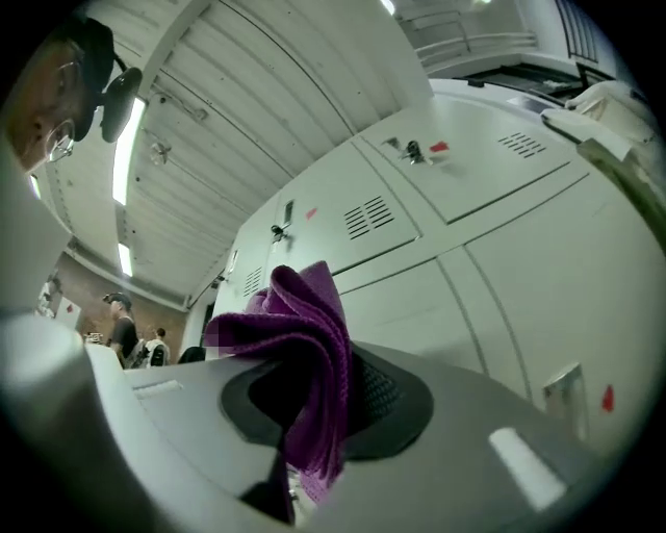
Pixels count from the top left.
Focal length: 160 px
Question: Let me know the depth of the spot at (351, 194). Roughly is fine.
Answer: Roughly 28 centimeters.

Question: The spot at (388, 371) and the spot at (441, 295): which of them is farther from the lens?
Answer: The spot at (441, 295) is further away.

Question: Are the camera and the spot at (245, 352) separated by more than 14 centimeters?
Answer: No.

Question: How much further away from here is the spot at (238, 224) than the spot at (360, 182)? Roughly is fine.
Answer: The spot at (238, 224) is farther by 165 centimeters.

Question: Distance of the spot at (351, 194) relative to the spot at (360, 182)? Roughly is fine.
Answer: About 3 centimeters.

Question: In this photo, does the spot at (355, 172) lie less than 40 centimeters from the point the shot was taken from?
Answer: Yes.

